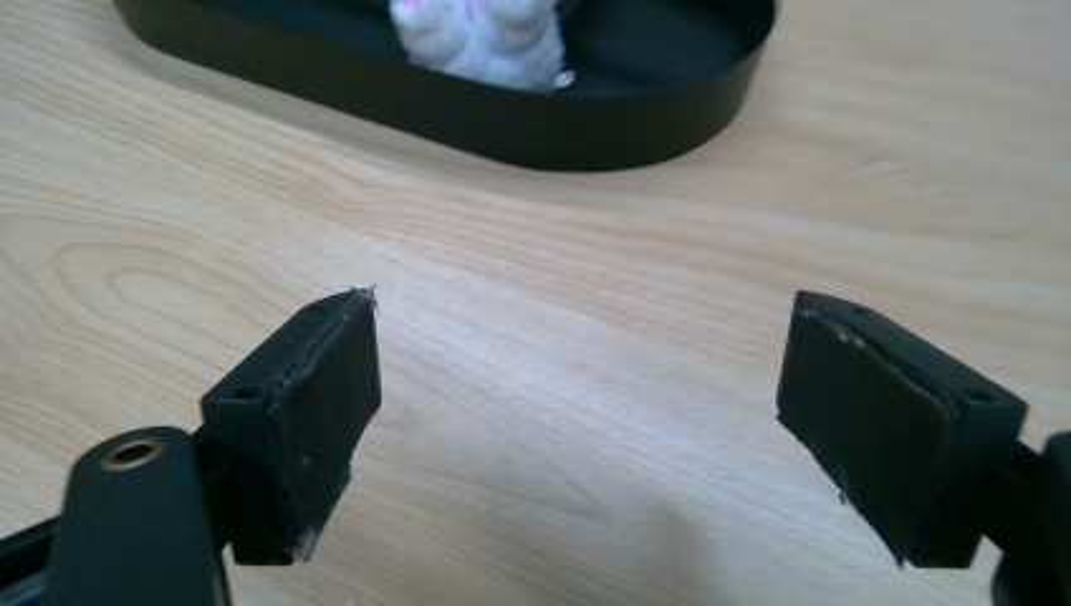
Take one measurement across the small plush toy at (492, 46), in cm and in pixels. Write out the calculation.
Physical size ~ 5.1 cm
Endpoints: (405, 46), (562, 46)
Size in the image = 562 - 405 = 157 px
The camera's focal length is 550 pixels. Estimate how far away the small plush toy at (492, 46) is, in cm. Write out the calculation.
Distance from the camera = focal length * physical size / size in the image = 550 * 5.1 / 157 = 17.9 cm
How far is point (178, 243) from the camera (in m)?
0.167
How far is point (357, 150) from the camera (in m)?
0.194
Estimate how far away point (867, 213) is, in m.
0.180
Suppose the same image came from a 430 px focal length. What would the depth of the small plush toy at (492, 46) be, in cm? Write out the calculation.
Distance from the camera = focal length * physical size / size in the image = 430 * 5.1 / 157 = 14.0 cm
